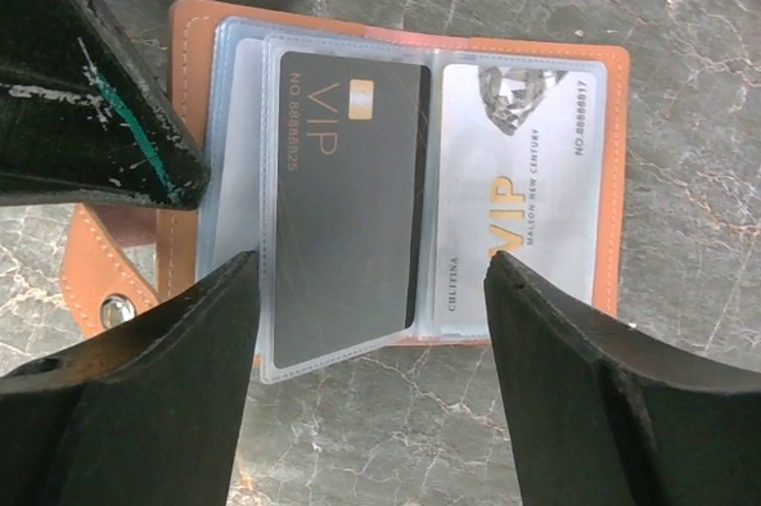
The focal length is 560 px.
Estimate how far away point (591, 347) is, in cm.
8.4
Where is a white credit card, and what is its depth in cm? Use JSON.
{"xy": [523, 113], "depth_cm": 17.8}
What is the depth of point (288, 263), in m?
0.147
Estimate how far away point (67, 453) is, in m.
0.057
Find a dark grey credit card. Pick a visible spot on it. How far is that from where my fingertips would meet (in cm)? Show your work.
Where the fingertips would meet: at (372, 262), depth ≈ 15.0 cm
Dark grey credit card: at (352, 100), depth ≈ 15.1 cm
Ahead = object depth - fingertip depth = 15.1 - 15.0 = 0.1 cm
Right of the fingertips ≈ -0.5 cm
Down from the fingertips ≈ -4.4 cm
Distance = √(ahead² + right² + down²) = √(0.1² + (-0.5)² + (-4.4)²) = 4.4 cm
